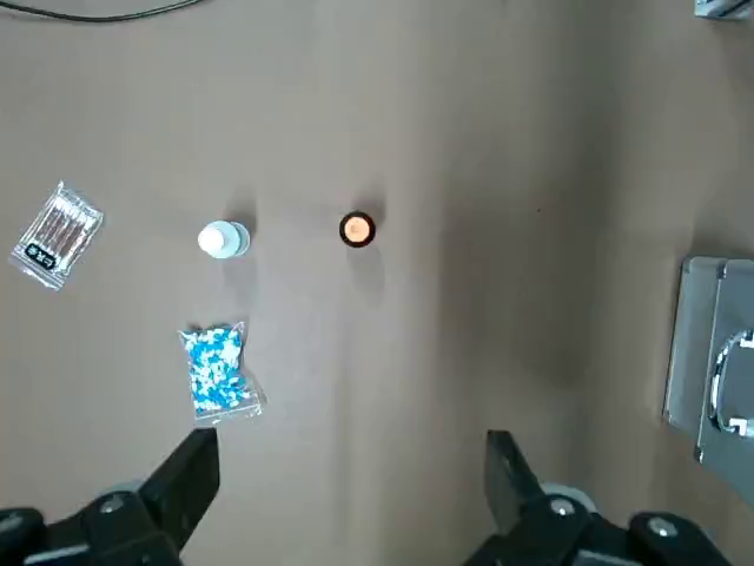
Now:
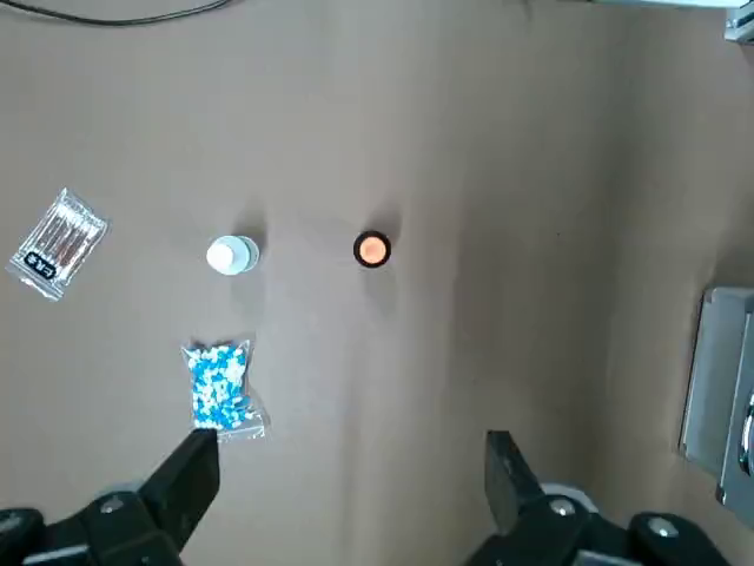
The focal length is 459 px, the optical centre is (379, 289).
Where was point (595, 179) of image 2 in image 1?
[572, 156]
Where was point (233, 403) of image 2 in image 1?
[230, 384]
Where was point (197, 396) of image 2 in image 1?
[195, 378]
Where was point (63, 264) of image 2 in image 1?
[62, 255]
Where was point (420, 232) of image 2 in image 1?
[404, 213]
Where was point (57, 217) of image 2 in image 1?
[55, 209]
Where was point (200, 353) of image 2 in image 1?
[197, 336]
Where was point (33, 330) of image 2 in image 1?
[36, 319]
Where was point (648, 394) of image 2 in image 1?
[631, 364]
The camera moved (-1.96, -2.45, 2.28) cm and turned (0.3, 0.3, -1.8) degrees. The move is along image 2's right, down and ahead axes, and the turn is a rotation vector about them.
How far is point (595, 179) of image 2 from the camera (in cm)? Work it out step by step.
In image 1: (572, 156)
Lens distortion: small
Without the rotation = (572, 156) rotated by (-0.3, -0.3, 1.8) degrees = (573, 165)
Shift in x = 573 - 595 = -22 px
Pixels from centre = 573 - 379 = 194 px
Depth = (focal length * move right - pixels from centre * move ahead) / shift = (459 * (-1.96) - 194 * 2.28) / (-22) = (-899.64 - 442.32) / (-22) = -1341.96 / (-22) = 61.0 cm
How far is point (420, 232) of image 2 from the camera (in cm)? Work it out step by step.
In image 1: (404, 213)
Lens distortion: small
Without the rotation = (404, 213) rotated by (-0.3, -0.3, 1.8) degrees = (404, 216)
Shift in x = 404 - 420 = -16 px
Pixels from centre = 404 - 379 = 25 px
Depth = (focal length * move right - pixels from centre * move ahead) / shift = (459 * (-1.96) - 25 * 2.28) / (-16) = (-899.64 - 57) / (-16) = -956.64 / (-16) = 59.8 cm
